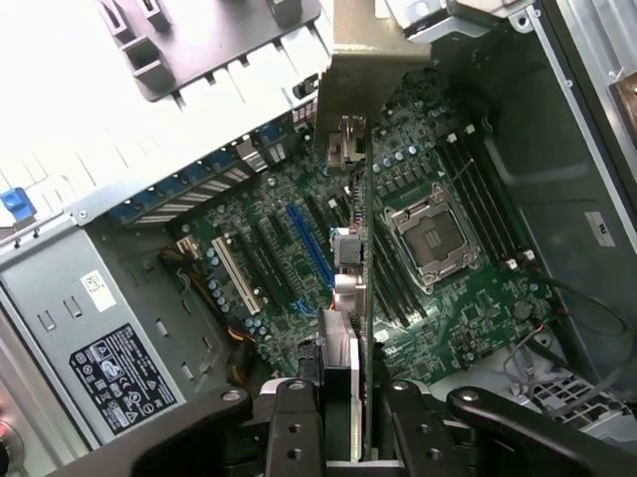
Operator: Can you tell how far the spot at (607, 247) is from the camera? Answer in m.
Robot: about 0.307 m
Operator: Depth comparison between the round silver screw at (232, 395) and the spot at (249, 15): which is farther?
Robot: the spot at (249, 15)
Operator: Could you work out the distance between the spot at (93, 459) and the round silver screw at (232, 395)? Answer in m.
Robot: about 0.035 m
